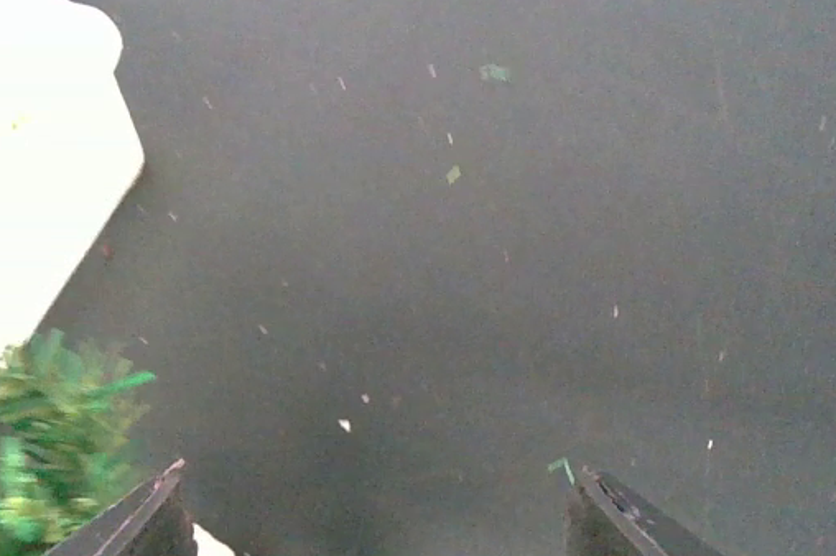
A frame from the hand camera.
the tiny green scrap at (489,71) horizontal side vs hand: right
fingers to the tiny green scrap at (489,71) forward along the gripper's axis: 0.37 meters
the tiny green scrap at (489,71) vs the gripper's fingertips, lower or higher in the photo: higher
